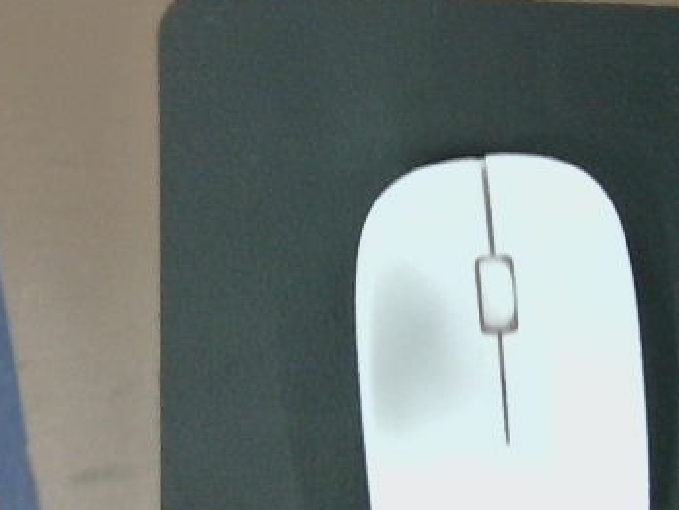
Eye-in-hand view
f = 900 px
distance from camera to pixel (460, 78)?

19.3cm.

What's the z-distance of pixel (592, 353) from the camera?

18.5cm.

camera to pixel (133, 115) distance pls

20.0cm.

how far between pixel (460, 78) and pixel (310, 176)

3.9cm.

